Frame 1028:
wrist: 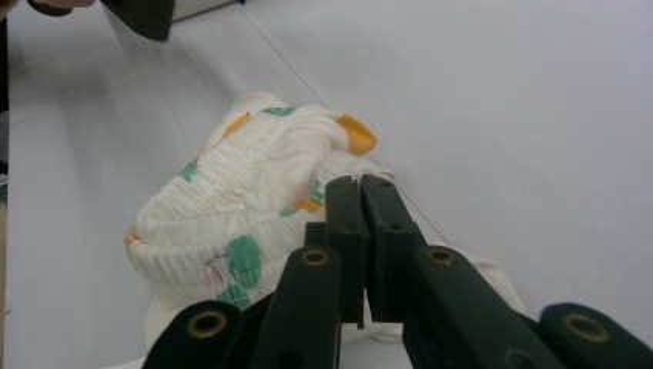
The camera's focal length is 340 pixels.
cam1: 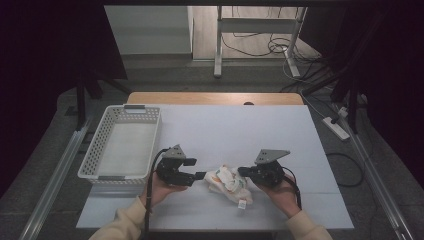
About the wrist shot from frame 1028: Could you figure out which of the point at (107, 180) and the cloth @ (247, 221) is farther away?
The point at (107, 180)

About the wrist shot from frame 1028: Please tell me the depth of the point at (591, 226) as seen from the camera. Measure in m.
About 0.165 m

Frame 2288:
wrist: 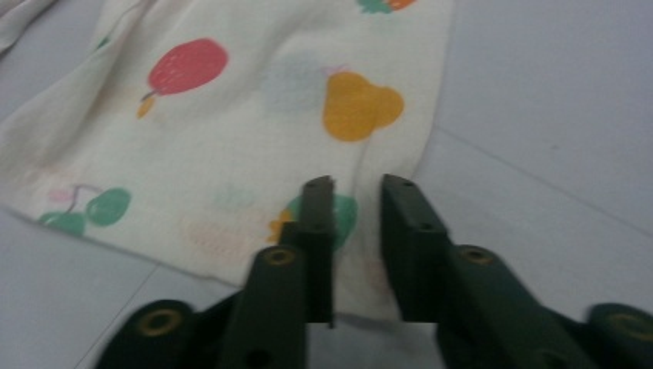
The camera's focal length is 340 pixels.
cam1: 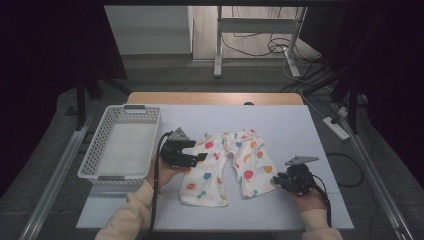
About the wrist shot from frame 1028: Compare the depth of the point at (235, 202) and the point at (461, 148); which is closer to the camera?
The point at (235, 202)

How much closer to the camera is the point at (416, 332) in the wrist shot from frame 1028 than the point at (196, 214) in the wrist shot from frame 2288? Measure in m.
0.049 m

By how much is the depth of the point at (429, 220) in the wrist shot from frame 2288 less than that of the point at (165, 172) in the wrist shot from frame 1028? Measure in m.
0.131 m

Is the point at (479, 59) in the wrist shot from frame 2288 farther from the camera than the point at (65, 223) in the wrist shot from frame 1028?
No

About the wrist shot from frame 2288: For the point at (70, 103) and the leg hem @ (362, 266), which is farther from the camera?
The point at (70, 103)

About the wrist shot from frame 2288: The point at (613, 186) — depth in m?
About 0.110 m

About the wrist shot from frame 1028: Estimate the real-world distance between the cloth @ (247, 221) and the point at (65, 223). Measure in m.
About 0.141 m

